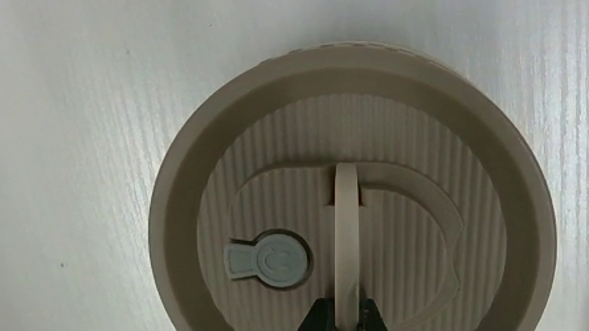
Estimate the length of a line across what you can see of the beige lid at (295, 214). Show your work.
Physical size ≈ 11.0 cm
Opposite edges: (151, 207), (553, 228)
Size in the image = √((553 − 151)² + (228 − 207)²) = 403 px
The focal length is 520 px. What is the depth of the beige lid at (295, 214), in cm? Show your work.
Depth = focal length × physical size ÷ size in the image = 520 × 11.0 ÷ 403 = 14.2 cm
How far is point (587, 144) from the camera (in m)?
0.196
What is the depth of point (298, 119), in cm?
13.6
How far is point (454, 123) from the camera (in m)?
0.134
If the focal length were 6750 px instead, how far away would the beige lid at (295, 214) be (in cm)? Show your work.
Depth = focal length × physical size ÷ size in the image = 6750 × 11.0 ÷ 403 = 184.2 cm
